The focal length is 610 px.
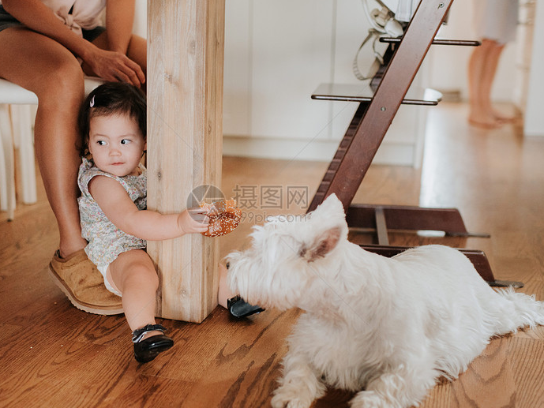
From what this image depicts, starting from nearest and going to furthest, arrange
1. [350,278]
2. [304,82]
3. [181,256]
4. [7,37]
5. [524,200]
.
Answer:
1. [350,278]
2. [181,256]
3. [7,37]
4. [524,200]
5. [304,82]

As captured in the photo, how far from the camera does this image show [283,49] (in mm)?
3037

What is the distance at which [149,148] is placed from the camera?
1.20 m

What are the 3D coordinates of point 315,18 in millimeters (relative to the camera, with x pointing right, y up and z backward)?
(210, 902, -2960)

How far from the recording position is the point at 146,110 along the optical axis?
1.31 metres

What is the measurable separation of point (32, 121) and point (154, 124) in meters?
2.26

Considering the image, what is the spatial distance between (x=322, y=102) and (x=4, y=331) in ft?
7.12

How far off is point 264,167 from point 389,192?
2.28 feet

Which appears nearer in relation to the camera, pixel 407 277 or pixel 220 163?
pixel 407 277

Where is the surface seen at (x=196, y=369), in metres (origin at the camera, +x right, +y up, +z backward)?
(-0.13, -0.29, -1.06)

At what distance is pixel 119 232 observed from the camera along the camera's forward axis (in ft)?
4.29

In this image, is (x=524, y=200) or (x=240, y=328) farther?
(x=524, y=200)

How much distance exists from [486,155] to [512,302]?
2.23m

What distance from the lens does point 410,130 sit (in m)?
3.02

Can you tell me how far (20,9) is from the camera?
145 centimetres

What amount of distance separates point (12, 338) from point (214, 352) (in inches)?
15.7

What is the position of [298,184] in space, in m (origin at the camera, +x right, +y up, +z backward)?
(0.11, 0.08, -2.55)

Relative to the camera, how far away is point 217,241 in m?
1.27

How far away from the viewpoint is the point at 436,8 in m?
1.40

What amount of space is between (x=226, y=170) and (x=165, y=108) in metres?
1.64

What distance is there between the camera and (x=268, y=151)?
322 centimetres

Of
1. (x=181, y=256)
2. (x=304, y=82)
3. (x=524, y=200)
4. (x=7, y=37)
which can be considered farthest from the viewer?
(x=304, y=82)

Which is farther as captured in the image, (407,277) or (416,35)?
(416,35)
